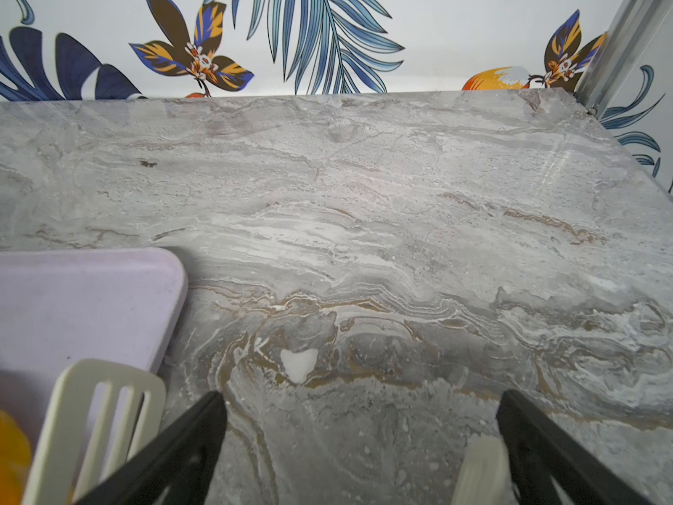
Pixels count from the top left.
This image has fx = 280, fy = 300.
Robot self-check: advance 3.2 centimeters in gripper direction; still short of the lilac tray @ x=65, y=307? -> yes
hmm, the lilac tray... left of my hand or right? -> left
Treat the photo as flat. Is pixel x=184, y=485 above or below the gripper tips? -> below
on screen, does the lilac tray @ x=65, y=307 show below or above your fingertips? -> above
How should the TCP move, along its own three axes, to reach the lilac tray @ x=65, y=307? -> 19.2 centimeters to the left, 2.2 centimeters down and 7.8 centimeters forward
